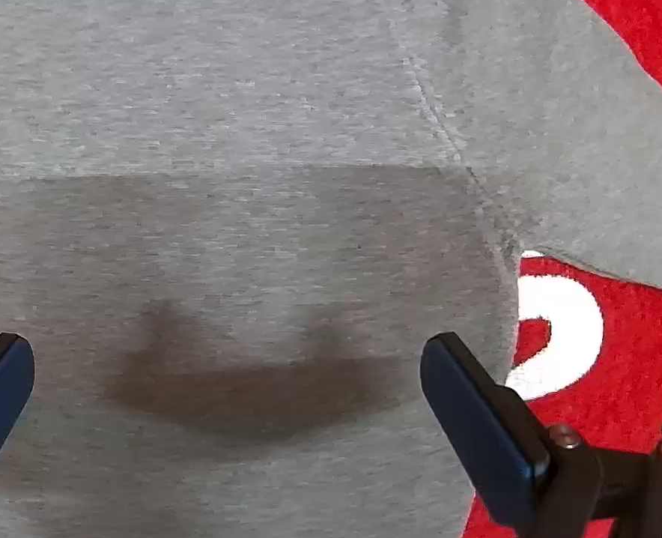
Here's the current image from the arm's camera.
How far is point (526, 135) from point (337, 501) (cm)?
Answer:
17.9cm
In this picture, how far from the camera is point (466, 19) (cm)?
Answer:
19.1cm
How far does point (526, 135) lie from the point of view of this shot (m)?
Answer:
0.194m
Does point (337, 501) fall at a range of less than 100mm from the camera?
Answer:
nope
